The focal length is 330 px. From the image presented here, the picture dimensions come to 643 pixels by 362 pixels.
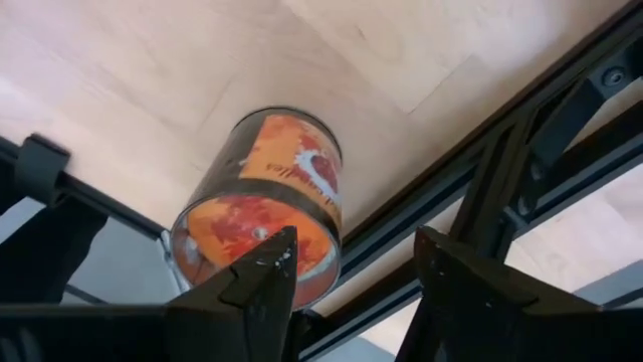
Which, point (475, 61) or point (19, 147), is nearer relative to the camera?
point (475, 61)

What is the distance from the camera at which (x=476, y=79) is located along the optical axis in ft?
0.60

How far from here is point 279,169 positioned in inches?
5.71

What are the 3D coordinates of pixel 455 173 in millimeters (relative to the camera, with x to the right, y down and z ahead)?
(79, -6, 196)

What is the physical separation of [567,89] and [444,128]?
6.2 centimetres

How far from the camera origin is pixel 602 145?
7.15 inches

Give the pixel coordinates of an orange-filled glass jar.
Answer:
(263,205)

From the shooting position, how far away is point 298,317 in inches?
11.41

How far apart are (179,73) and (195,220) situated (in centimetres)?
10.0

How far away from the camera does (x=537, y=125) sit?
0.519ft

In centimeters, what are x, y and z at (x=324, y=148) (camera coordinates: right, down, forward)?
(0.0, -2.0, 18.3)

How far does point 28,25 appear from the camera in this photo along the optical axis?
184mm

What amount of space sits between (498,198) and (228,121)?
16.0 cm

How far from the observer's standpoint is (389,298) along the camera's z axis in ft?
0.85

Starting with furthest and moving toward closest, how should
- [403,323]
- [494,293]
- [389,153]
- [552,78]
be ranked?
[403,323], [389,153], [552,78], [494,293]

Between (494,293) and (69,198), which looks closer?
(494,293)

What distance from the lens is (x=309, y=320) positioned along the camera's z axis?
12.25 inches

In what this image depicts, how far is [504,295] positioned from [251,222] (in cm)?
10.1
